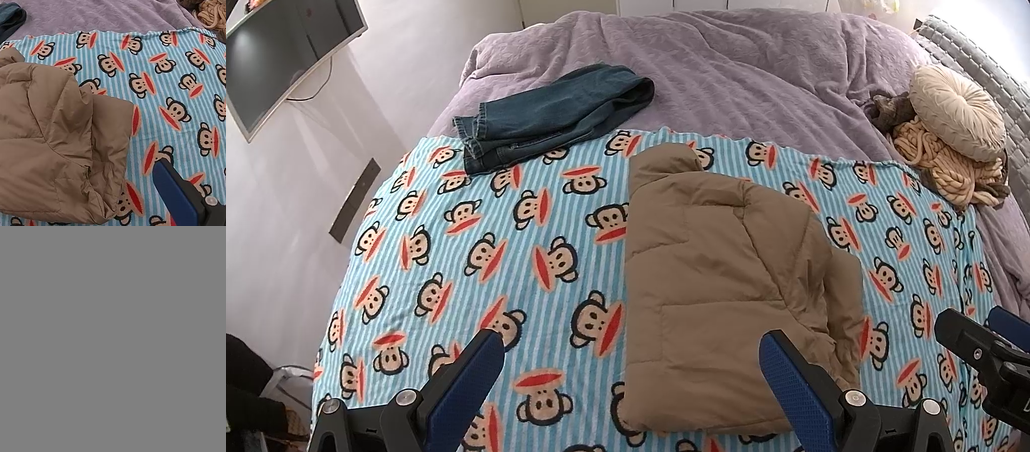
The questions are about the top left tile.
1. Ranking the jacket at pixel x=47, y=143 and point x=150, y=139 by distance from the camera, which comes out farther?
Point x=150, y=139
2. Checking: how far is the jacket at pixel x=47, y=143 from point x=11, y=124?
Around 7.6 centimetres
3. So which is further, point x=28, y=96 or point x=130, y=178?
Point x=130, y=178
4. Camera-to-point x=11, y=124 range?
Around 29.2 centimetres
5. Point x=147, y=61 closer than point x=56, y=96? Return a boolean.
False
6. what depth is point x=200, y=72 at
Around 51.9 centimetres
7. Please estimate how far point x=28, y=96 lies from point x=200, y=72.
Around 47.7 centimetres
